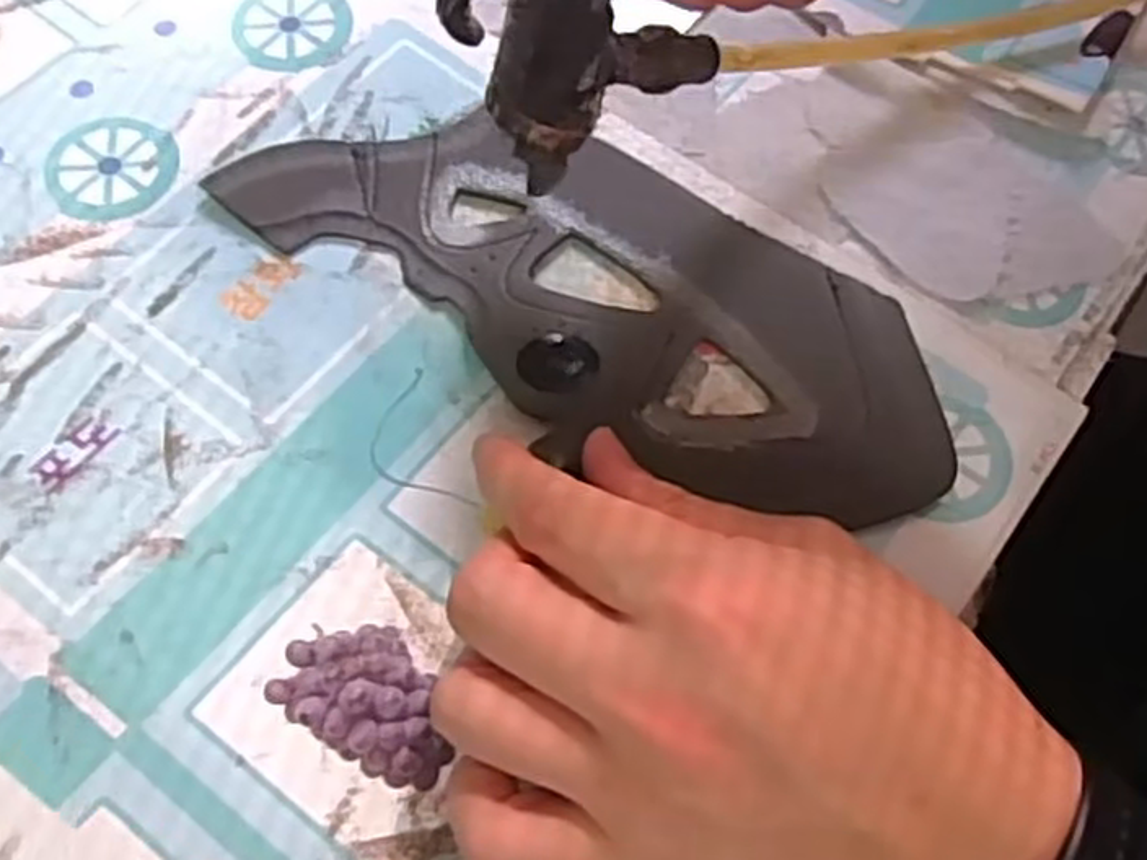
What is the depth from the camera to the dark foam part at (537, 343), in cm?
33.1
